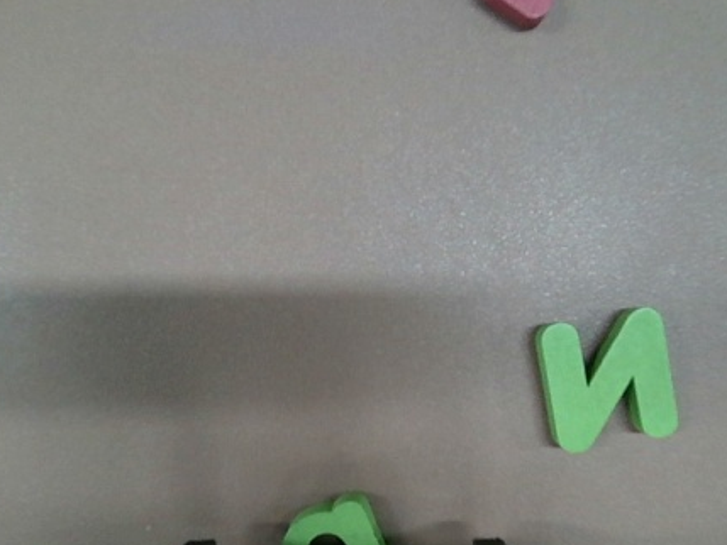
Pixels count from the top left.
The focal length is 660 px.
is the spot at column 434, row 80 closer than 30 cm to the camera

yes

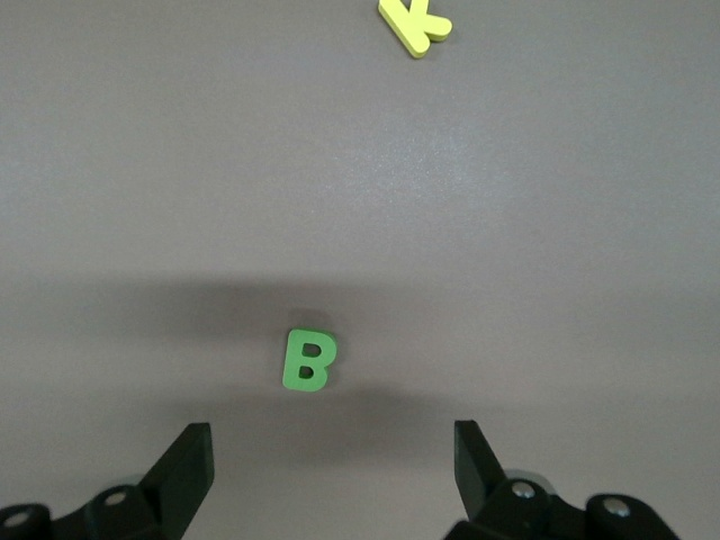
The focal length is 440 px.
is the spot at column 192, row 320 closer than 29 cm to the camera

yes

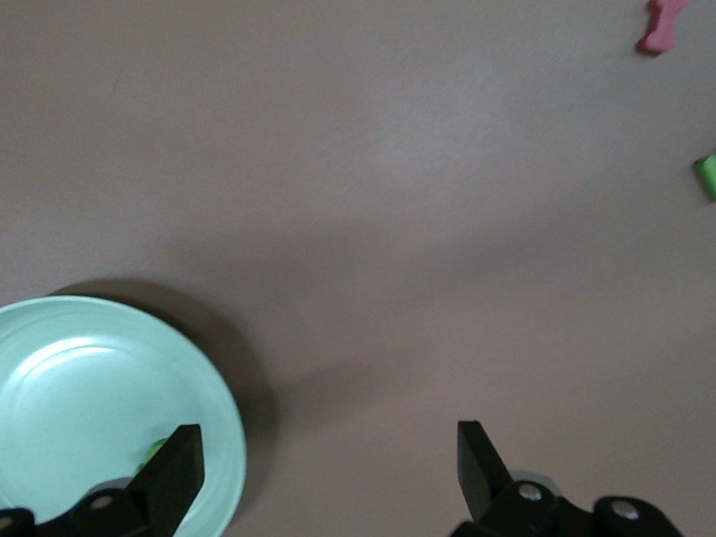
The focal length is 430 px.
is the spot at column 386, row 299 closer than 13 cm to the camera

no

